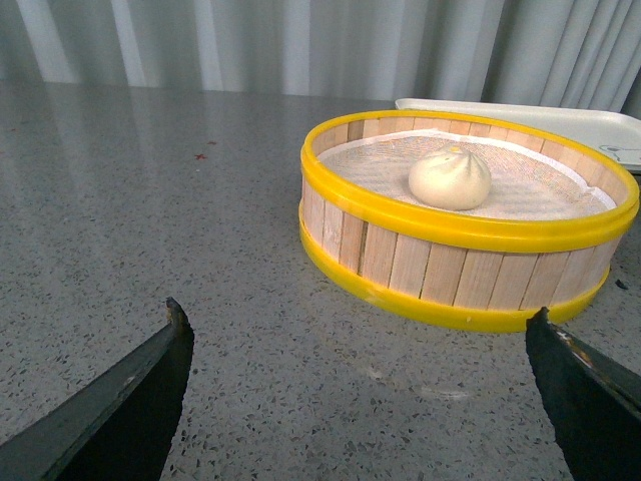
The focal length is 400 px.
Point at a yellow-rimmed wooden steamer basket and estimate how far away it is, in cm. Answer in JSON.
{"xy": [441, 272], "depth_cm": 20.3}
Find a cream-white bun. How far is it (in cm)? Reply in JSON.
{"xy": [450, 179], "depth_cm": 26.9}
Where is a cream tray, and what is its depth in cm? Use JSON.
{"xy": [601, 124], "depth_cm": 64.8}
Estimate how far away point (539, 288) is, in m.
0.205
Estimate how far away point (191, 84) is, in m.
0.730
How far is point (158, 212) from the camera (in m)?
0.314
